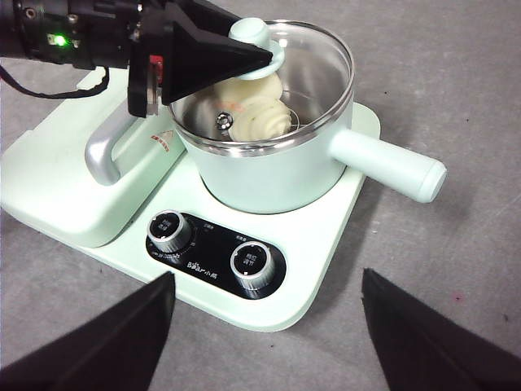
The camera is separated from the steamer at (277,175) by eleven inches.
